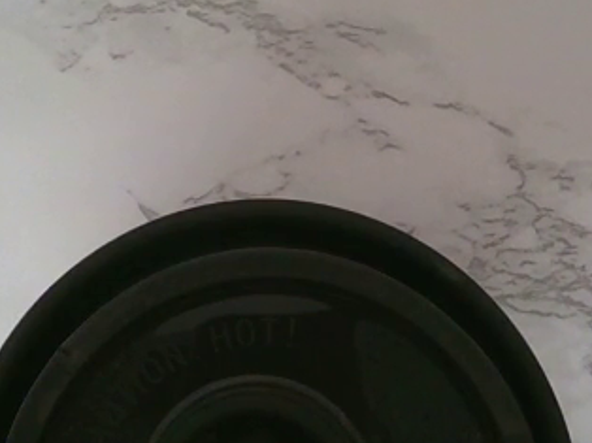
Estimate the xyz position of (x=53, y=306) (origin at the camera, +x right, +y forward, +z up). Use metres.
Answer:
(-0.034, 0.103, -0.012)

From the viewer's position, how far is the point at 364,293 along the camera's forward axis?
0.097 m

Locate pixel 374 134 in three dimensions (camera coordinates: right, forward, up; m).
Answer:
(0.019, 0.187, 0.022)

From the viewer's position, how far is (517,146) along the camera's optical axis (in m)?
0.182

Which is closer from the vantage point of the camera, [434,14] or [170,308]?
[170,308]

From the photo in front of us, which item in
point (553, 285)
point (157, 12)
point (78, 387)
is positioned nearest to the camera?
point (78, 387)

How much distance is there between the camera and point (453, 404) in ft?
0.313

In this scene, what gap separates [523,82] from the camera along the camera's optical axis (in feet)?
0.601

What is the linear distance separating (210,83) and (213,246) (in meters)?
0.095

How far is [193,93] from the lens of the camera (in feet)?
0.638

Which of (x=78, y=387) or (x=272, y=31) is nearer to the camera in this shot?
(x=78, y=387)

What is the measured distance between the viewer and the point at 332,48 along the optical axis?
19.1cm

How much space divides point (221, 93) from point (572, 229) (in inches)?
3.65

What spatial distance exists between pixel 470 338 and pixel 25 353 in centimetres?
6.0

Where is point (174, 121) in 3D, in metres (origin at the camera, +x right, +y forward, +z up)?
(-0.032, 0.194, 0.026)

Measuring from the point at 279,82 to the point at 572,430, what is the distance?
4.31 inches

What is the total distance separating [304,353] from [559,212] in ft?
0.345

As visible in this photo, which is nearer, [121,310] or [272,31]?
[121,310]

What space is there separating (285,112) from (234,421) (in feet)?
0.368

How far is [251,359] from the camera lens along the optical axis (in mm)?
95

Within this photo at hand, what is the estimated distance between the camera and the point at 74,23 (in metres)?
0.201

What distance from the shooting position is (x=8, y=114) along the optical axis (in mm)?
201

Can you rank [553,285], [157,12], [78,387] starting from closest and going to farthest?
[78,387]
[553,285]
[157,12]
